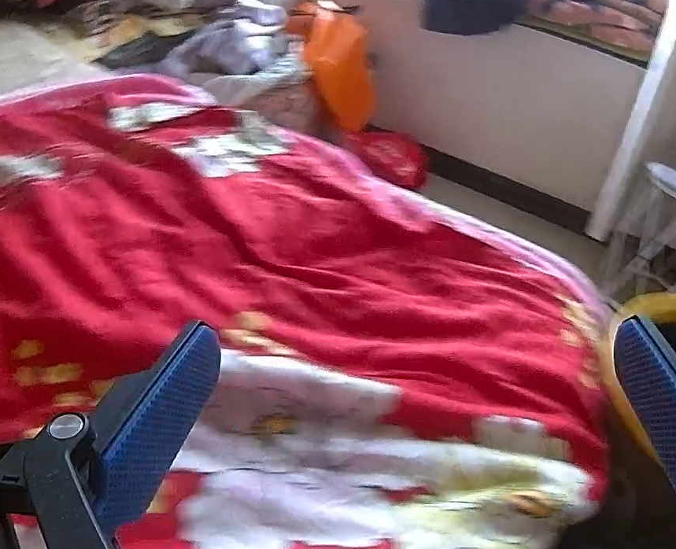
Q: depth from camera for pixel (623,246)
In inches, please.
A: 49.4in
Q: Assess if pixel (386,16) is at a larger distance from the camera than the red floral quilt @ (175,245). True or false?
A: true
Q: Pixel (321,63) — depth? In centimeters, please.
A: 145.3cm
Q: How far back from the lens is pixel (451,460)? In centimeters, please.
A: 27.2cm
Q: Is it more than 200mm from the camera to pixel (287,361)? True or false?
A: true
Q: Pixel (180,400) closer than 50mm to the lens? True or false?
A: false
